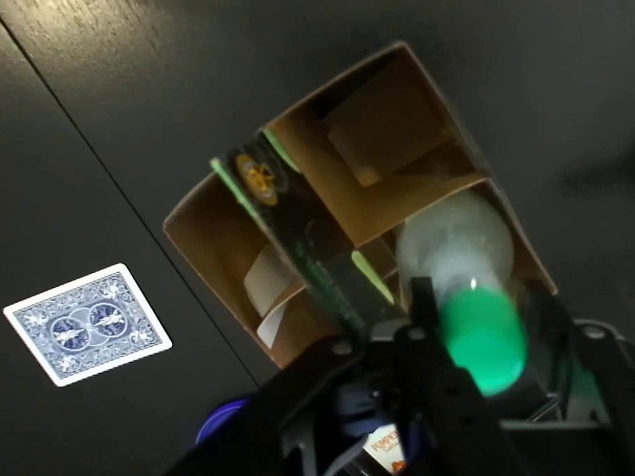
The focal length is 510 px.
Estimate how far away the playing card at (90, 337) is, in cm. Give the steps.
True size ≈ 6.5 cm
Endpoints: (70, 282), (103, 370)
Apparent size = sqrt((103 - 70)^2 + (370 - 282)^2) = 94 px
Distance from the camera = focal length * true size / apparent size = 510 * 6.5 / 94 = 35.3 cm
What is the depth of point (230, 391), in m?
0.355
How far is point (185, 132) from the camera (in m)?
0.291
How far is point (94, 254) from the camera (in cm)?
31.9
